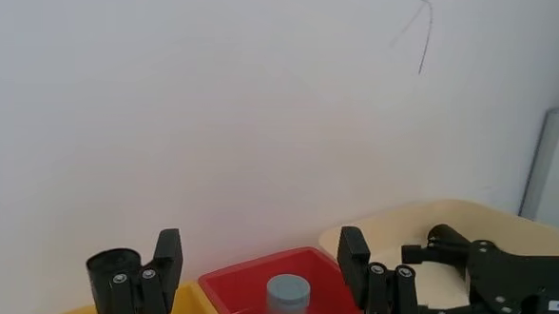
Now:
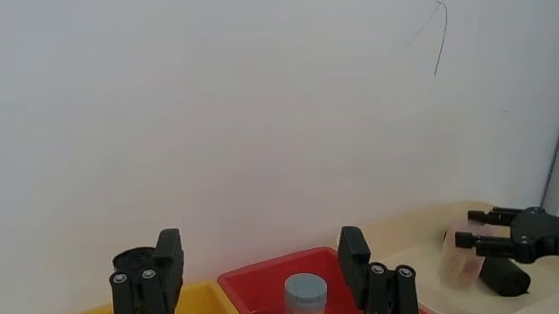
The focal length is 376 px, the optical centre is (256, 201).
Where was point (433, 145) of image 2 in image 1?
[417, 144]
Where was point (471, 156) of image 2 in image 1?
[454, 156]
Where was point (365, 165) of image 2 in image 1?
[349, 164]
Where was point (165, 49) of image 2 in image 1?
[143, 40]
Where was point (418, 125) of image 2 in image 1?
[403, 124]
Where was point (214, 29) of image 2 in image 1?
[195, 21]
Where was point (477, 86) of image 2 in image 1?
[461, 85]
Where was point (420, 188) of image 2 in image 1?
[404, 188]
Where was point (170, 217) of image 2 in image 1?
[149, 216]
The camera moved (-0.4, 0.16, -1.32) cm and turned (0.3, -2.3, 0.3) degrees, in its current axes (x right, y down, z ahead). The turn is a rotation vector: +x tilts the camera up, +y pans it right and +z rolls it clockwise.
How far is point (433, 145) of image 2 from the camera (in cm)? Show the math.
Match in image 1: (417, 144)
Lens distortion: small
Without the rotation = (417, 144) rotated by (-0.3, 2.3, -0.3) degrees = (435, 144)
Disparity in x = 435 - 433 = 2 px, too small to triangulate
Depth ~ 65.9 cm
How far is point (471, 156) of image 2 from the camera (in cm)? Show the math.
Match in image 1: (454, 156)
Lens distortion: small
Without the rotation = (454, 156) rotated by (-0.3, 2.3, -0.3) degrees = (473, 156)
Disparity in x = 473 - 471 = 2 px, too small to triangulate
Depth ~ 71.4 cm
